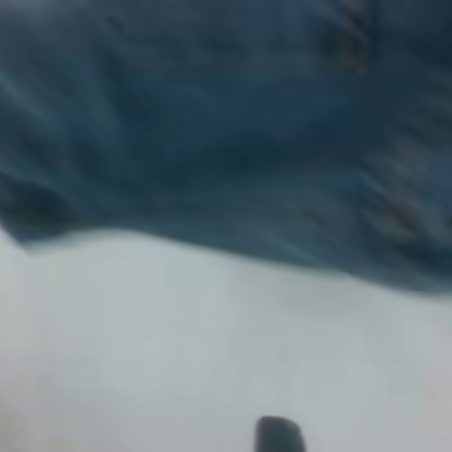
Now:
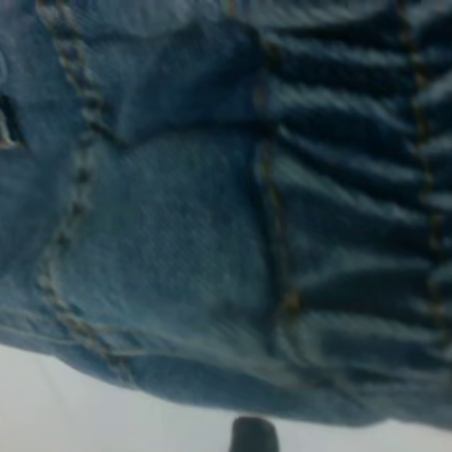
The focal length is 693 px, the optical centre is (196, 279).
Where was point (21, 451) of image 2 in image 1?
[107, 370]
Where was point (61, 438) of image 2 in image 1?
[163, 362]
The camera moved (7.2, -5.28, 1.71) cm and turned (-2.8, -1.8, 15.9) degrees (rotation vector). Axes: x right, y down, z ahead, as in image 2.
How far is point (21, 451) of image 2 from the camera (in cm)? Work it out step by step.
In image 1: (107, 370)
Lens distortion: small
With the camera's turn undone = (107, 370) rotated by (2.8, 1.8, -15.9) degrees = (153, 354)
Parallax in x = 153 - 21 = 132 px
Pixels from centre = 153 - 196 = -43 px
Depth = (focal length * move right - pixels from centre * move ahead) / parallax = (693 * 7.2 - (-43) * 1.71) / 132 = (4989.6 - (-73.53)) / 132 = 5063.13 / 132 = 38.4 cm
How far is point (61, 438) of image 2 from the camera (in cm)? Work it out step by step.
In image 1: (163, 362)
Lens distortion: small
With the camera's turn undone = (163, 362) rotated by (2.8, 1.8, -15.9) degrees = (204, 331)
Parallax in x = 204 - 61 = 143 px
Pixels from centre = 204 - 196 = 8 px
Depth = (focal length * move right - pixels from centre * move ahead) / parallax = (693 * 7.2 - 8 * 1.71) / 143 = (4989.6 - 13.68) / 143 = 4975.92 / 143 = 34.8 cm
